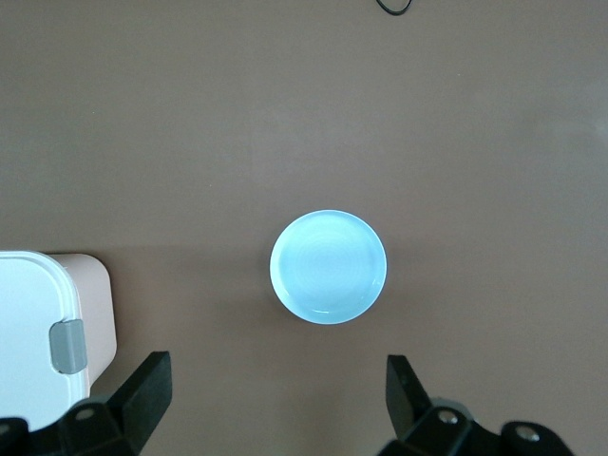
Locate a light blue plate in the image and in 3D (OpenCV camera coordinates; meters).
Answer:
[328,266], at (0.035, 0.060, 0.595)

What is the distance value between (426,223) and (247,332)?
342 mm

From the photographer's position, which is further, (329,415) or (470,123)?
(329,415)

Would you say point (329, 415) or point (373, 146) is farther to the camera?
point (329, 415)

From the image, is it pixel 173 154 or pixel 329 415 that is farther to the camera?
pixel 329 415

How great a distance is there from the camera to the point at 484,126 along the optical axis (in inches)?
22.79

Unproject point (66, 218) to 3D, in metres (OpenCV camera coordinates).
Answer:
(-0.385, -0.018, 0.584)

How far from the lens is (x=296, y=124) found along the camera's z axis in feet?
1.89

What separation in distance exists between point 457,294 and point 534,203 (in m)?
0.19

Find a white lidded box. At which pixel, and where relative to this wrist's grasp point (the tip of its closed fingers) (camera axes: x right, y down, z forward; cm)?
(29, 322), offset (-32.0, 5.2, 27.2)

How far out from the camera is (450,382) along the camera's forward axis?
2.037ft

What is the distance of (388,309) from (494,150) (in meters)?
0.31

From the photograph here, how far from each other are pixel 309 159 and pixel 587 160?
44.8 cm

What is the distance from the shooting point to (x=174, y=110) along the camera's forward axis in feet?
1.87

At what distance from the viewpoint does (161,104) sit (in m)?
0.57

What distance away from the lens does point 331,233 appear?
23.14 inches

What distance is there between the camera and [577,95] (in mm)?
576

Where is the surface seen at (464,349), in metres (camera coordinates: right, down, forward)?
(0.266, 0.202, 0.616)

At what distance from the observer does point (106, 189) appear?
580mm
